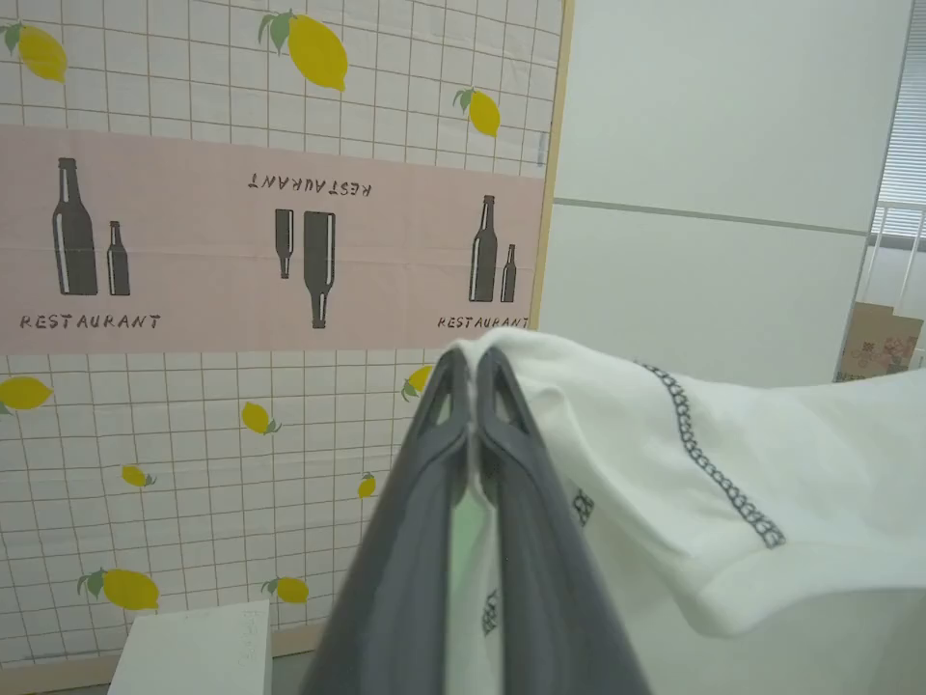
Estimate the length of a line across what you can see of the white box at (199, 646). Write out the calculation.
Actual size ≈ 23.6 cm
Edge pixels: (124, 646), (273, 646)
Size in the image = 273 − 124 = 149 px
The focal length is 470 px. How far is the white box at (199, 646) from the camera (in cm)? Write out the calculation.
Distance = focal length × actual size ÷ size in the image = 470 × 23.6 ÷ 149 = 74.4 cm
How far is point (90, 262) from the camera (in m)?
0.633
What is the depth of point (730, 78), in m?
1.097
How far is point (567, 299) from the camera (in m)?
1.099
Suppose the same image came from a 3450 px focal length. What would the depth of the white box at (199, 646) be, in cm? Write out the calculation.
Distance = focal length × actual size ÷ size in the image = 3450 × 23.6 ÷ 149 = 546.4 cm
